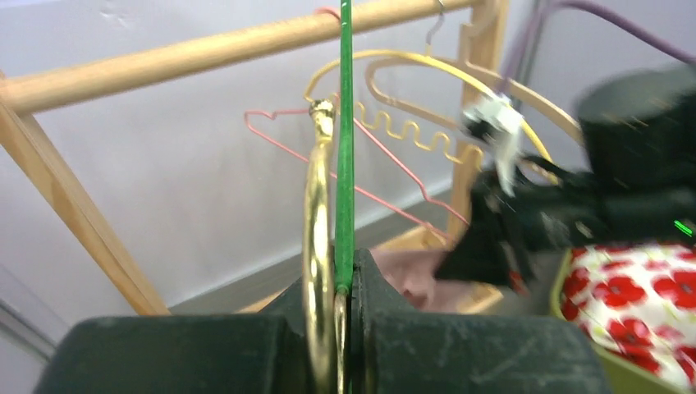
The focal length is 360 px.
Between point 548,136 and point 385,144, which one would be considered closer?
point 385,144

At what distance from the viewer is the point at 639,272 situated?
0.54 m

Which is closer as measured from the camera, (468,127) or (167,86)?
(468,127)

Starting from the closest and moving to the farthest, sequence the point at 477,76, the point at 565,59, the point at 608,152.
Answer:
the point at 608,152 < the point at 477,76 < the point at 565,59

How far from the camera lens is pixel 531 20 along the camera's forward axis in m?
0.82

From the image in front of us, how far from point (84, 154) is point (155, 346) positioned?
2.147 ft

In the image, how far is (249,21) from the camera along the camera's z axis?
555 mm

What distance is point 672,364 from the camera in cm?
48.1

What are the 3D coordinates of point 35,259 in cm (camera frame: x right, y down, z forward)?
(-53.4, 10.3, 59.9)

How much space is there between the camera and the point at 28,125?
29.6cm

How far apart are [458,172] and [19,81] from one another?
0.57 meters

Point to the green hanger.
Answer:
(344, 148)

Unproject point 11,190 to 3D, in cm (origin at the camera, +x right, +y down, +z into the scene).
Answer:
(-50.8, -1.4, 52.9)

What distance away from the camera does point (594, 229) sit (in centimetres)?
26.1

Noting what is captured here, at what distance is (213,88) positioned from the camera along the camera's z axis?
588mm

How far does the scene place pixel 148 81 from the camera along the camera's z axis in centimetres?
31.2

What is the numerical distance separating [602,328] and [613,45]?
1.878 ft

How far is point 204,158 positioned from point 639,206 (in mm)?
619
